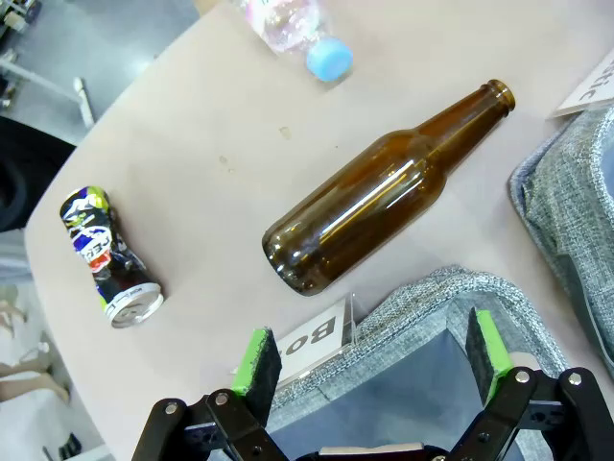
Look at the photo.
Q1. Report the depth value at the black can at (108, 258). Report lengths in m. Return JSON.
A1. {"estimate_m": 0.259}

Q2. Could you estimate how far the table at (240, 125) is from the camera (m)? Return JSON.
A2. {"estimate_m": 0.285}

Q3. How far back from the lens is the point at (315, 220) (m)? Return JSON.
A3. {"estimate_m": 0.202}

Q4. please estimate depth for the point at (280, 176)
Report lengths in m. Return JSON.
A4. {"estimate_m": 0.269}

